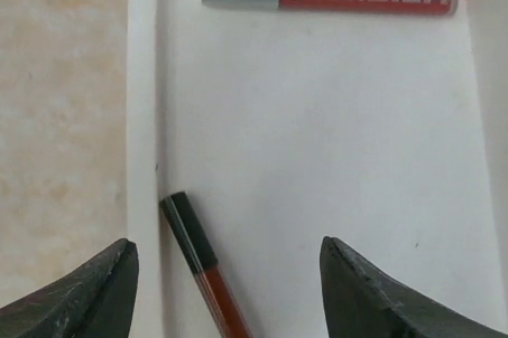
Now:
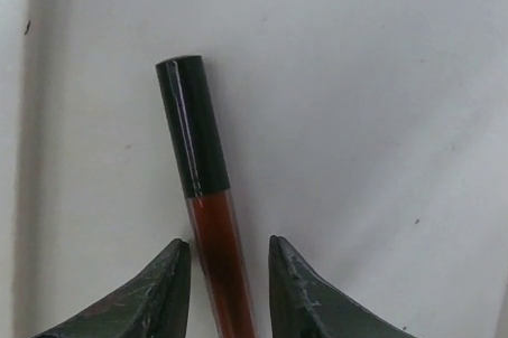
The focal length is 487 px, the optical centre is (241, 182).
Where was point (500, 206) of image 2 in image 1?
[475, 222]
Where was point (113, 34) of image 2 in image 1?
[201, 162]
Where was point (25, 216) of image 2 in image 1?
[165, 273]
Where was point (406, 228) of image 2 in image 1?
[410, 249]
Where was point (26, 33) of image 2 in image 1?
[156, 169]
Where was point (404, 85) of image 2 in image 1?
[380, 157]
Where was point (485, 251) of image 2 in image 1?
[475, 256]
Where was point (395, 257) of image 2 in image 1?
[408, 270]
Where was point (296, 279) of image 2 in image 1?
on the gripper
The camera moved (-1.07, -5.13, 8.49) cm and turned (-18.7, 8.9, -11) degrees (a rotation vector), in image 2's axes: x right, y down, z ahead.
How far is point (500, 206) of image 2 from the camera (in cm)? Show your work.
In image 1: (475, 222)
Lens distortion: small
Without the rotation = (475, 222) rotated by (18.7, -8.9, 11) degrees = (394, 99)
Shift in y = 99 - 206 = -107 px
Pixels from centre = 99 - 182 = -83 px
Depth = (focal length * move down - pixels from centre * move ahead) / shift = (487 * (-5.13) - (-83) * 8.49) / (-107) = (-2498.31 - (-704.67)) / (-107) = -1793.64 / (-107) = 16.8 cm
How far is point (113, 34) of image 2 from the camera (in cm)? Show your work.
In image 1: (201, 162)
Lens distortion: small
Without the rotation = (201, 162) rotated by (18.7, -8.9, 11) degrees = (139, -24)
Shift in y = -24 - 34 = -58 px
Pixels from centre = -24 - 182 = -206 px
Depth = (focal length * move down - pixels from centre * move ahead) / shift = (487 * (-5.13) - (-206) * 8.49) / (-58) = (-2498.31 - (-1748.94)) / (-58) = -749.37 / (-58) = 12.9 cm
